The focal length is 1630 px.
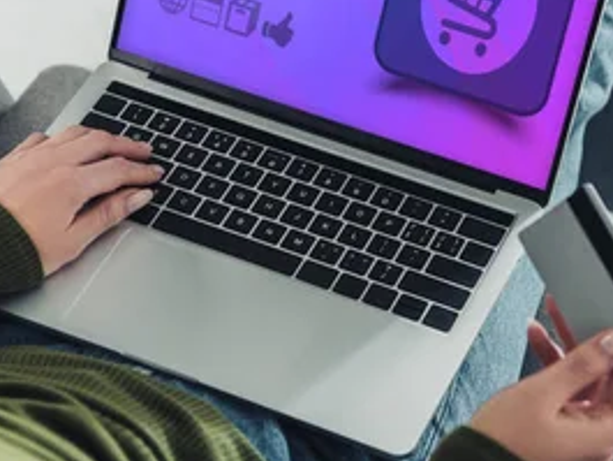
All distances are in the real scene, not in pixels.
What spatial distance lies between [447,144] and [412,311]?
0.14 meters

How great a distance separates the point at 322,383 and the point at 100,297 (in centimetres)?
18

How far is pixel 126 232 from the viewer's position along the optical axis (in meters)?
1.23

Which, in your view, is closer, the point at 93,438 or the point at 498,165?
the point at 93,438

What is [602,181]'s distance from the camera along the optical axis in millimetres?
1681

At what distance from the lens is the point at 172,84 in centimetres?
131

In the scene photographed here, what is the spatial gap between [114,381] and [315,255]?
215mm

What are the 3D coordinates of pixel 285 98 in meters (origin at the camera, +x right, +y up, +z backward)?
(-0.02, 0.10, -1.28)

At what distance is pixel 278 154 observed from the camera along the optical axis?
1.27m

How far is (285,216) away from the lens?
4.04ft

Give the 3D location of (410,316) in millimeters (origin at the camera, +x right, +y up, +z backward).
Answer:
(75, -61, -1170)

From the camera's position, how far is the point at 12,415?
0.96 metres

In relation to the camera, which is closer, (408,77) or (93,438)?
(93,438)

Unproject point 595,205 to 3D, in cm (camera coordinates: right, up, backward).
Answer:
(17, 1, -93)

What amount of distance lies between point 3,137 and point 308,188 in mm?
291

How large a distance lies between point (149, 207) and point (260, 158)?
95mm

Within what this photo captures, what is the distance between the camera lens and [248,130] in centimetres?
128

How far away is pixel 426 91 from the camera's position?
123 centimetres

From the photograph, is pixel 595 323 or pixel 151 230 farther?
pixel 151 230

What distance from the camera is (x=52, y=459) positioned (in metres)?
0.92

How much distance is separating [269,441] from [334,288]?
134 millimetres
